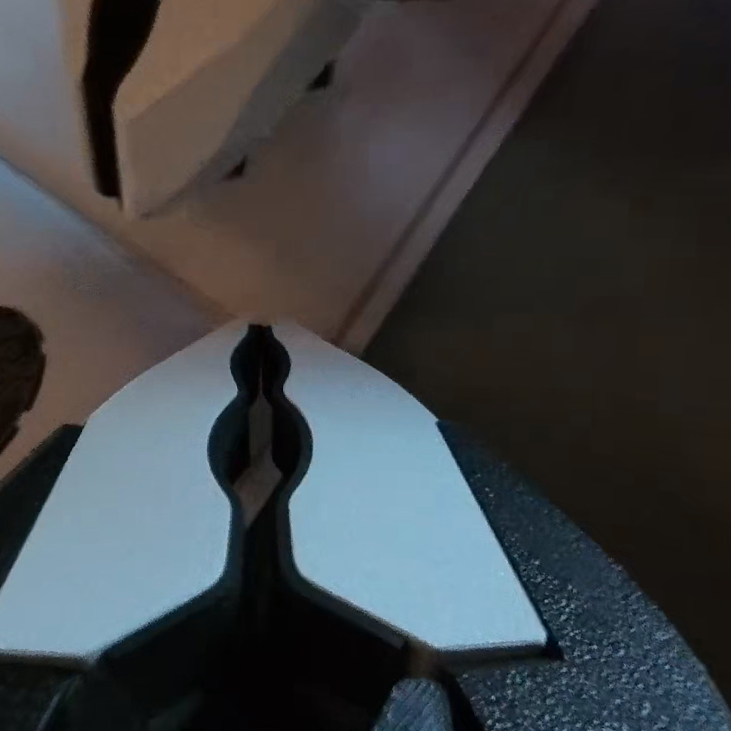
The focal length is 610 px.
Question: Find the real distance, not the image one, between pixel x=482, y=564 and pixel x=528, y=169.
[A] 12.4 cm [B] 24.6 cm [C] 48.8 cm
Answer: [A]

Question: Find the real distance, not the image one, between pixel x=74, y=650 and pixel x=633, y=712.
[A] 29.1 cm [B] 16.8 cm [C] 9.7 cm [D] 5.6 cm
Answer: [D]

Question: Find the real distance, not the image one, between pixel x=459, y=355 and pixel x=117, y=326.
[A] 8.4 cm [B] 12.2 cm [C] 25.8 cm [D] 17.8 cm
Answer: [A]

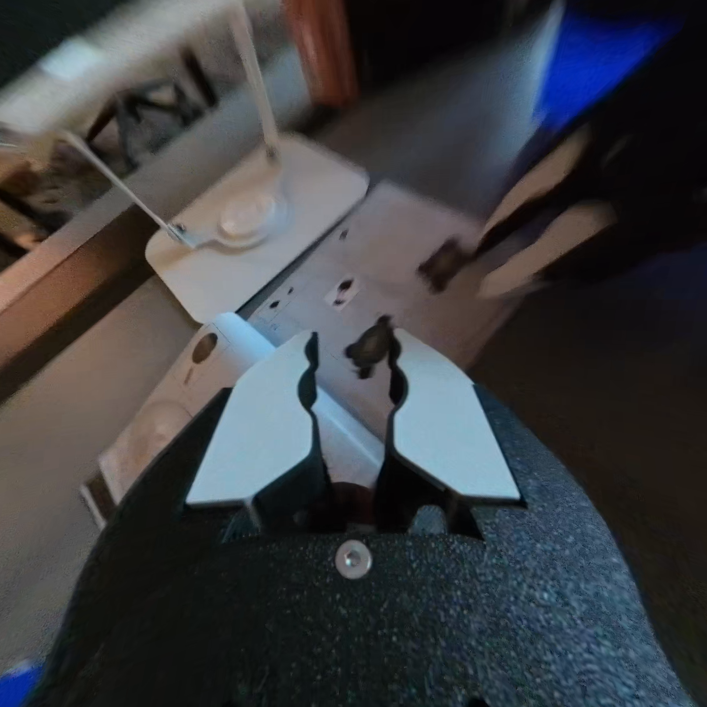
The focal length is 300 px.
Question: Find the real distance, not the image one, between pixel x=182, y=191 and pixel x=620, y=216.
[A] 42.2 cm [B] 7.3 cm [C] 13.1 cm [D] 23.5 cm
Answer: [A]

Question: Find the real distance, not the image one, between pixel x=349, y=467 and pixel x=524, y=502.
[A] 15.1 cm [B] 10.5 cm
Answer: [A]

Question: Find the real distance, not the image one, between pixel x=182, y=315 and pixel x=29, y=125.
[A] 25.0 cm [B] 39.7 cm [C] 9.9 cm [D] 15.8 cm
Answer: [D]

